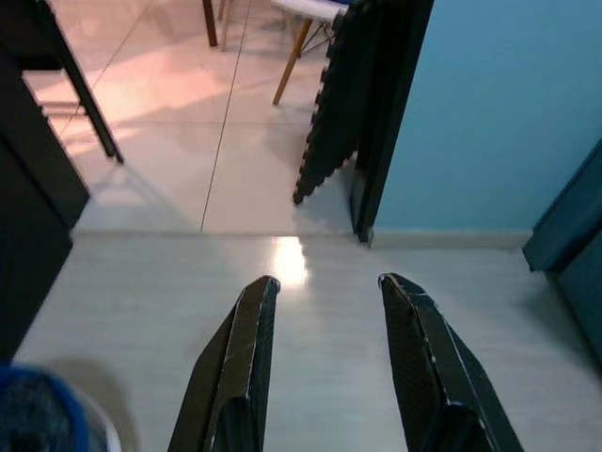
When the point at (497, 260) and the point at (30, 349) are compared by distance to the camera, the closer is the point at (30, 349).
Seen from the camera, the point at (434, 60) lies at a depth of 64.4 centimetres.
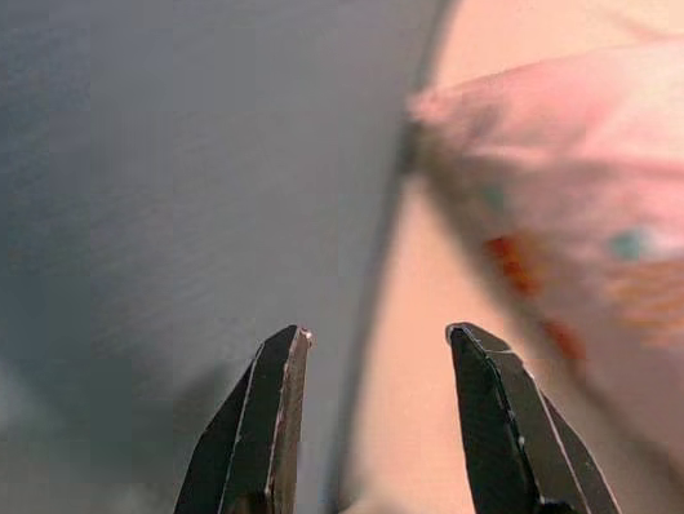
When the point at (651, 386) and the point at (538, 234) are compared by distance to the camera, the closer is the point at (651, 386).
Seen from the camera, the point at (365, 284) lies at a depth of 43.8 centimetres.
